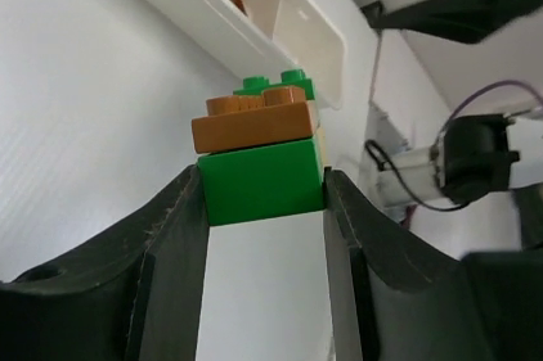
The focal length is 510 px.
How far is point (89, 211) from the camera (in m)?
0.320
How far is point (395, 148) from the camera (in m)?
0.703
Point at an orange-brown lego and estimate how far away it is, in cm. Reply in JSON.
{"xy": [279, 116], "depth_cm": 13.4}
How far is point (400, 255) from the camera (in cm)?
8.2
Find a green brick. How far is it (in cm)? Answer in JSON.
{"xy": [260, 183], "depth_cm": 13.5}
